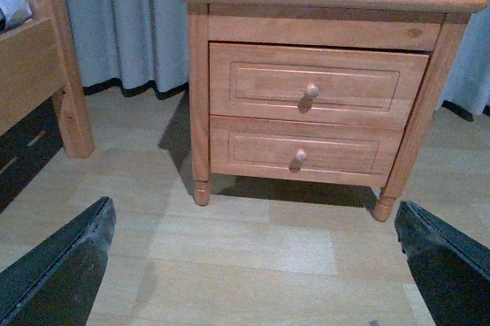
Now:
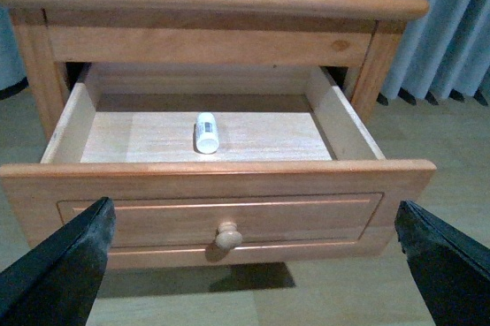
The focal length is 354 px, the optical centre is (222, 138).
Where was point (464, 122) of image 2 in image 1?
out of view
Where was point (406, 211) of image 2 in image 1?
on the gripper
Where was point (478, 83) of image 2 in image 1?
out of view
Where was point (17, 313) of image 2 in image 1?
on the gripper
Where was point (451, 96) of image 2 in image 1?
out of view
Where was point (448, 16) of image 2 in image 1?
out of view
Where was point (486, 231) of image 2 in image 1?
out of view
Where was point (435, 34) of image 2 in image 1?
out of view
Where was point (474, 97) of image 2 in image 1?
out of view
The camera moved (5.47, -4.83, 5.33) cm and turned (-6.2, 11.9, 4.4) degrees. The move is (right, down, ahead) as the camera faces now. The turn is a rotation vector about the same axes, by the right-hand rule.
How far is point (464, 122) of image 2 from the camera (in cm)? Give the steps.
Match in image 1: out of view, so can't triangulate
Estimated depth ≈ 109.1 cm
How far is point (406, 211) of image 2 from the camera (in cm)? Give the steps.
Match in image 1: it moves with the camera, so can't triangulate
Estimated depth ≈ 9.8 cm
